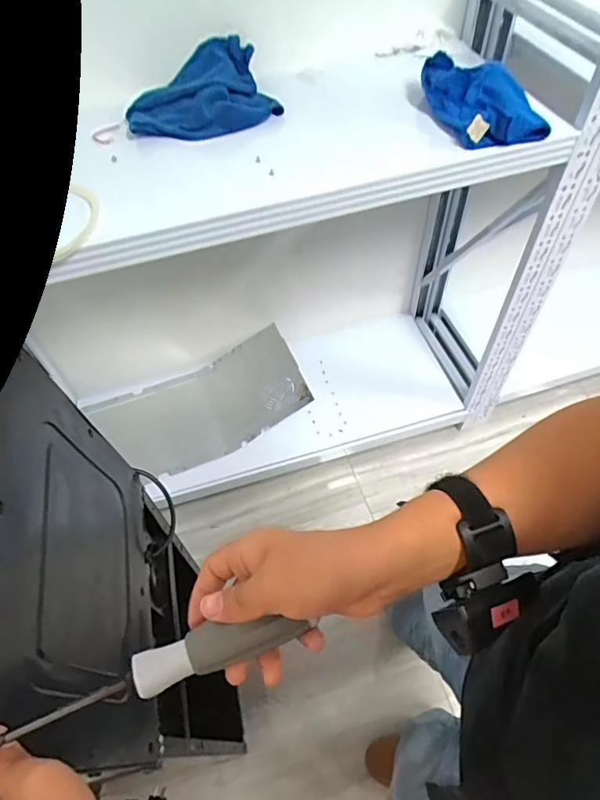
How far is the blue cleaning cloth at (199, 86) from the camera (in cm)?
85.7
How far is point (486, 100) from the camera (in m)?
0.771
